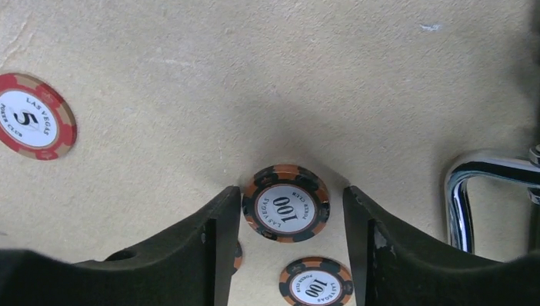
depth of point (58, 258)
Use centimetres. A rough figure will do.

20 cm

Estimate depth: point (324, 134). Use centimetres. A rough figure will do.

14 cm

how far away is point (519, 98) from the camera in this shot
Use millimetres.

119 mm

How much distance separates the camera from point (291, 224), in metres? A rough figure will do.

0.16 m

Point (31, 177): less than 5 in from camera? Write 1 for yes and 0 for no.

0

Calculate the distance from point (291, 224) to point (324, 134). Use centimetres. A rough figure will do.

5 cm

